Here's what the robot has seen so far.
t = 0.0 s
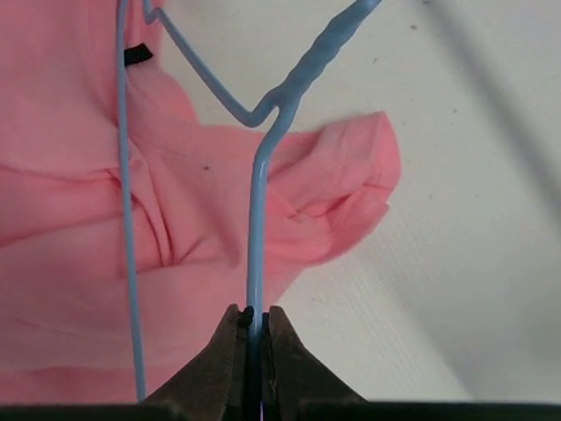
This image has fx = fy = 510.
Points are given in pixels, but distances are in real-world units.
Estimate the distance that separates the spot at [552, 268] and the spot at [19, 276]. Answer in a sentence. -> It comes to 37.0 centimeters.
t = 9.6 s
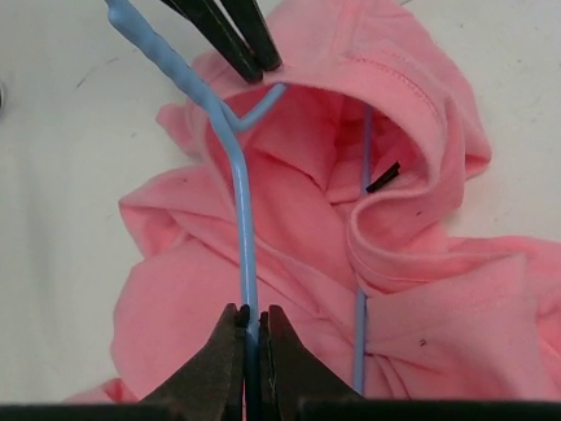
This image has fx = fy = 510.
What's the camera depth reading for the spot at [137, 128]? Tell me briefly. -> Maybe 37.3 centimeters.
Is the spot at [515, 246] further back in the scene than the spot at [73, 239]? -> No.
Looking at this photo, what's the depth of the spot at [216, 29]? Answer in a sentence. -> The camera is 15.8 centimeters from the spot at [216, 29].
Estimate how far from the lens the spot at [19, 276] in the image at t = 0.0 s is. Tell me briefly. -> Maybe 21.6 centimeters.
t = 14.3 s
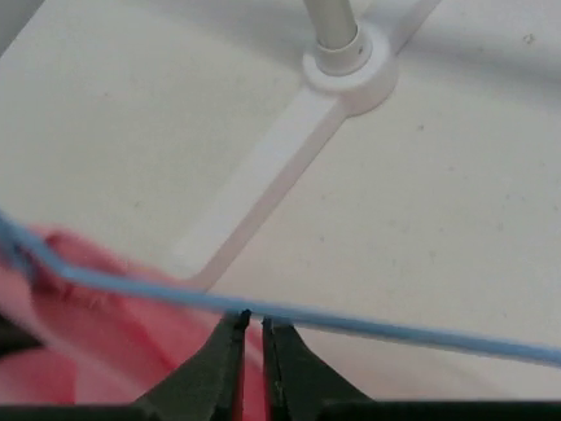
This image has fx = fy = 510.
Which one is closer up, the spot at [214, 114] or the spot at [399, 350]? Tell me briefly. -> The spot at [399, 350], by the look of it.
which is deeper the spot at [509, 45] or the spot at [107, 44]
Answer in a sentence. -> I'd go with the spot at [107, 44].
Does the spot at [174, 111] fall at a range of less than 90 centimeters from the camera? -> Yes.
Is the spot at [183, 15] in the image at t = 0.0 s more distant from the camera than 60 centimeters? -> No.
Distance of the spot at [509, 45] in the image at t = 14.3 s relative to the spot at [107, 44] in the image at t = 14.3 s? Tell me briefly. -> Close to 33.3 centimeters.
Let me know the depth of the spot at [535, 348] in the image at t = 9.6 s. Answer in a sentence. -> That's 17.0 centimeters.
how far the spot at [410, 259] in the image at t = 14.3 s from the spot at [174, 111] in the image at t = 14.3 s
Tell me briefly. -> Just about 21.7 centimeters.
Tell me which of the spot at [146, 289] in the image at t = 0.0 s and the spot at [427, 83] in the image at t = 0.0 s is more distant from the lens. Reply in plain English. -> Probably the spot at [427, 83] in the image at t = 0.0 s.
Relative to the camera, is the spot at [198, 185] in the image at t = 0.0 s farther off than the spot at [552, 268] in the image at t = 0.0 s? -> No.
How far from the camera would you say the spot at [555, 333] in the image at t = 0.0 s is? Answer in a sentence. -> Its depth is about 38.4 centimeters.
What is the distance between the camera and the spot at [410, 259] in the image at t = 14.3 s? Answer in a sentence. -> The spot at [410, 259] in the image at t = 14.3 s sits about 28.2 centimeters away.
